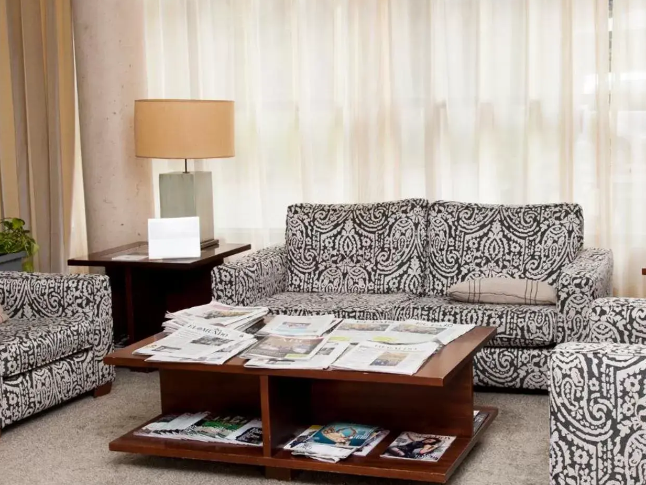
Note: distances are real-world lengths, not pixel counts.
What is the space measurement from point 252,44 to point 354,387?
281 cm

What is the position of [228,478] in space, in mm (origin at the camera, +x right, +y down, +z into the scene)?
(-334, 834, 3710)

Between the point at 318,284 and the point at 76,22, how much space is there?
7.10 feet

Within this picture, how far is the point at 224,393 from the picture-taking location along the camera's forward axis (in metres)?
3.99

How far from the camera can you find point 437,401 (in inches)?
149

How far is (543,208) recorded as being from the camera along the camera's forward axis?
5.09m

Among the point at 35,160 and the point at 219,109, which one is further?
the point at 35,160

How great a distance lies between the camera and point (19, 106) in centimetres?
647

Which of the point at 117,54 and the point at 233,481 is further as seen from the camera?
the point at 117,54

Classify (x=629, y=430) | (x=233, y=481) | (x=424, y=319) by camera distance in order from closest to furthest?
(x=629, y=430) < (x=233, y=481) < (x=424, y=319)

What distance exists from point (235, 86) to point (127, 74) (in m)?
0.62

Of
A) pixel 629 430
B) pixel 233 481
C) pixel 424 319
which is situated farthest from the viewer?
pixel 424 319

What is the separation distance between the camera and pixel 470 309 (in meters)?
4.62

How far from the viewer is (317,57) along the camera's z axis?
595 centimetres

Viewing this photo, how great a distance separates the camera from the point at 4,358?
13.7 feet

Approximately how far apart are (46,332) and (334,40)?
7.98 feet

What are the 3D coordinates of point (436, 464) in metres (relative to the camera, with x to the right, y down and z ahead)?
(0.38, 0.74, 3.47)

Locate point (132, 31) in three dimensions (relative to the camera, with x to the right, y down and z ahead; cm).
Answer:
(-110, -121, 602)

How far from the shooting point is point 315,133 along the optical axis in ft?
19.7

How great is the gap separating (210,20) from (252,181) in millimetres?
971

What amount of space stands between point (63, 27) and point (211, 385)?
311 cm

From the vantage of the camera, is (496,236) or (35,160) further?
(35,160)

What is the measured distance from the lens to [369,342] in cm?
378
